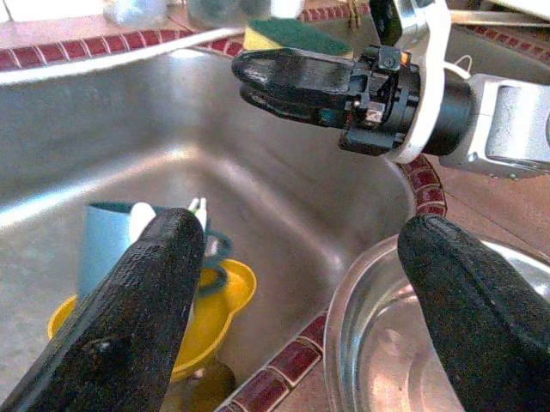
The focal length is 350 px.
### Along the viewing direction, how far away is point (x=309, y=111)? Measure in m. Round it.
It's roughly 0.21 m from the lens.

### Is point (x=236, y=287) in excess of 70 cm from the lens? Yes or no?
No.

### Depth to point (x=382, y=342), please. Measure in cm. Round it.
Depth: 15 cm.

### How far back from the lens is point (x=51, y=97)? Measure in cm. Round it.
Approximately 31 cm.

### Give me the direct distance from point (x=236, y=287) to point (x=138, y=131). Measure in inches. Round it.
Approximately 9 in.

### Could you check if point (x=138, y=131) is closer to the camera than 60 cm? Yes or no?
Yes.

